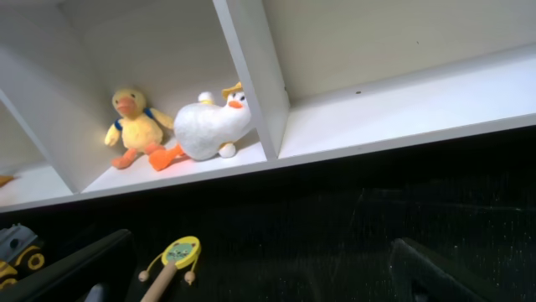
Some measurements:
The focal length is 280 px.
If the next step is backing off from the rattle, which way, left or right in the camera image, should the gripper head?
Right
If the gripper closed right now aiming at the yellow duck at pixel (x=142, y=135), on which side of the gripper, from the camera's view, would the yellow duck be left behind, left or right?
Left
